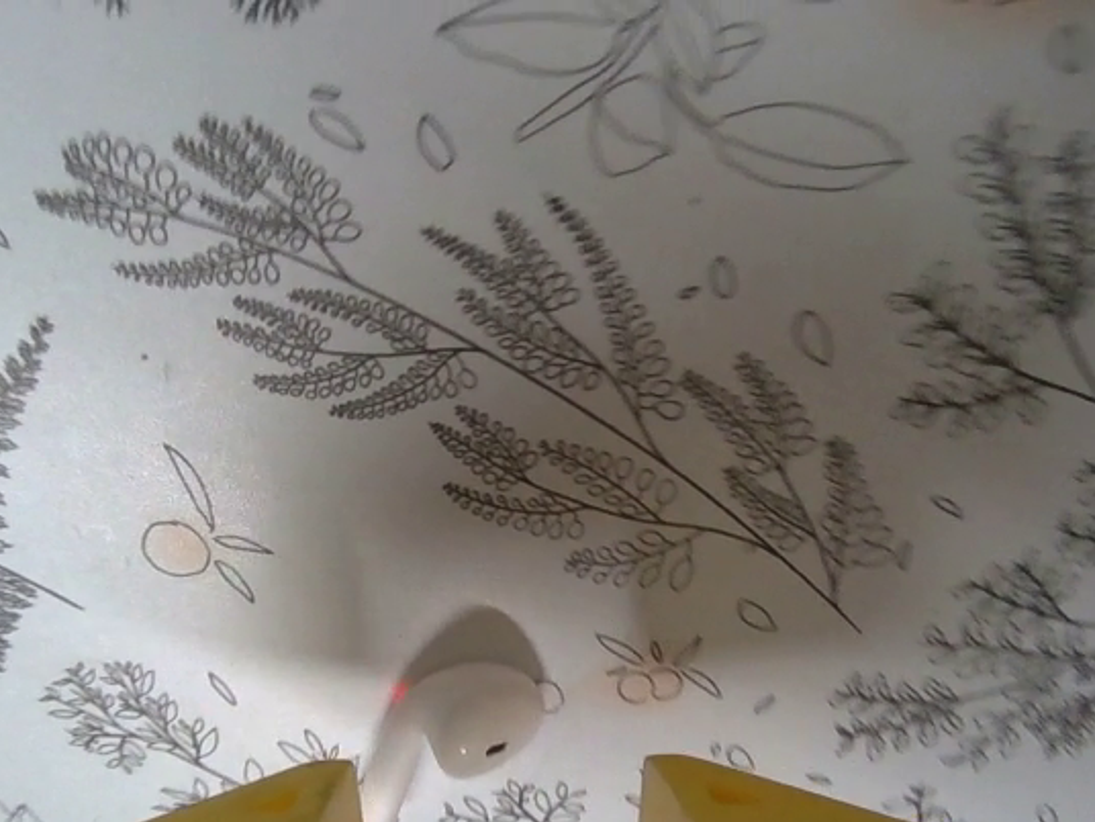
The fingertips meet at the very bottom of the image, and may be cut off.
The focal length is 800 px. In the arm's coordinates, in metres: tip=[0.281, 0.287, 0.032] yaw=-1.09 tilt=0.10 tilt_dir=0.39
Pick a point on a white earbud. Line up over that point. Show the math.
White earbud: at (483, 716)
Spot straight below the gripper: (499, 709)
Error right in the picture ≈ -0.002 m
Error up in the picture ≈ -0.001 m
Picture right, in the arm's axes = (cos(yaw), sin(yaw)) = (cos(-1.09), sin(-1.09)) = (0.462, -0.887)
Picture up, in the arm's axes = (-sin(yaw), cos(yaw)) = (0.887, 0.462)
Move = error right · picture right + error up · picture up = -0.002 · (0.462, -0.887) + (-0.001) · (0.887, 0.462) = (-0.002, 0.001) m
Target = tip + move = (0.281, 0.287) + (-0.002, 0.001) = (0.279, 0.288) m
Length of the move = √((-0.002)² + 0.001²) = 0.002 m
Lined up to begin with (within 0.02 m)? 0.002 < 0.02, so yes
